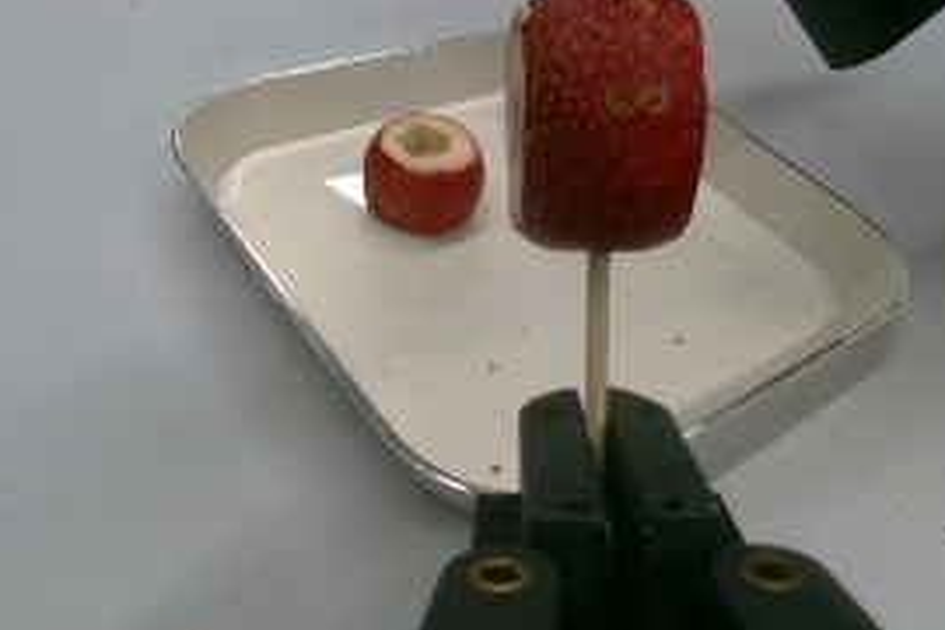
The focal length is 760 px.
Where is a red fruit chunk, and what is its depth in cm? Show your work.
Position in the image: (421, 159)
Edge pixels: (365, 173), (484, 173)
Size in pixels = 484 − 365 = 119 px
True size ≈ 3.0 cm
Depth = focal length × true size ÷ size in pixels = 760 × 3.0 ÷ 119 = 19.2 cm
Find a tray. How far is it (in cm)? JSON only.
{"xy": [439, 316], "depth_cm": 18.0}
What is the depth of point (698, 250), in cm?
21.4
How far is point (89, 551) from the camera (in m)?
0.134
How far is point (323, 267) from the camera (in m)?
0.185
